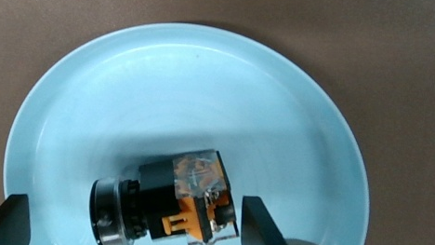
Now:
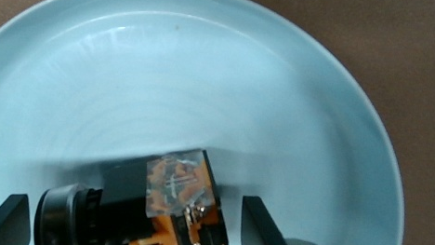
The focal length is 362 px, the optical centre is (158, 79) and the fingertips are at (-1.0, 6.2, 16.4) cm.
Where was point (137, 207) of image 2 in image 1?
[168, 191]
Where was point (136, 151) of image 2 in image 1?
[164, 148]
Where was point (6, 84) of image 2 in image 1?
[63, 98]
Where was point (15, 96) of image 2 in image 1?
[69, 107]
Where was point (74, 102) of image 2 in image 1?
[116, 111]
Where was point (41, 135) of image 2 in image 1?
[89, 137]
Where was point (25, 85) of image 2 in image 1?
[77, 98]
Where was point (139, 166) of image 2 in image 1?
[167, 163]
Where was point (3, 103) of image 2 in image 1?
[59, 112]
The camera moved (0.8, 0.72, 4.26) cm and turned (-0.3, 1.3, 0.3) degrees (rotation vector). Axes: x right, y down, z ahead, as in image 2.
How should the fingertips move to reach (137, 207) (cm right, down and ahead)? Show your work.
Same point in image 1: (168, 191)
Lens distortion: small
Corrected for the turn = (168, 191) rotated by (0.3, -1.3, -0.3) degrees = (160, 189)
Shift in x = 160 - 137 = 23 px
Pixels from centre = 160 - 158 = 2 px
Depth = (focal length · move right - pixels from centre · move ahead) / shift = (362 · 0.8 - 2 · 4.26) / 23 = (289.6 - 8.52) / 23 = 281.08 / 23 = 12.2 cm
Right of the camera = (x - centre x) · depth / focal length = (137 - 158) · 12.2 / 362 = -0.7 cm
Down from the camera = (y - centre y) · depth / focal length = (207 - 79) · 12.2 / 362 = 4.3 cm
Offset = (right, down, depth) - fingertips = (-0.7, 4.3, 12.2) - (-1.0, 6.2, 16.4) = (0.3, -1.9, -4.2) cm
Between the fingers? no
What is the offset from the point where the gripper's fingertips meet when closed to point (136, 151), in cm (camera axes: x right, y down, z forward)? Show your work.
Same point in image 1: (164, 148)
Lens distortion: small
Corrected for the turn = (164, 148) rotated by (0.3, -1.3, -0.3) degrees = (156, 146)
Shift in x = 156 - 136 = 20 px
Pixels from centre = 156 - 158 = -2 px
Depth = (focal length · move right - pixels from centre · move ahead) / shift = (362 · 0.8 - (-2) · 4.26) / 20 = (289.6 - (-8.52)) / 20 = 298.12 / 20 = 14.9 cm
Right of the camera = (x - centre x) · depth / focal length = (136 - 158) · 14.9 / 362 = -0.9 cm
Down from the camera = (y - centre y) · depth / focal length = (151 - 79) · 14.9 / 362 = 3.0 cm
Offset = (right, down, depth) - fingertips = (-0.9, 3.0, 14.9) - (-1.0, 6.2, 16.4) = (0.1, -3.2, -1.5) cm
Between the fingers? no
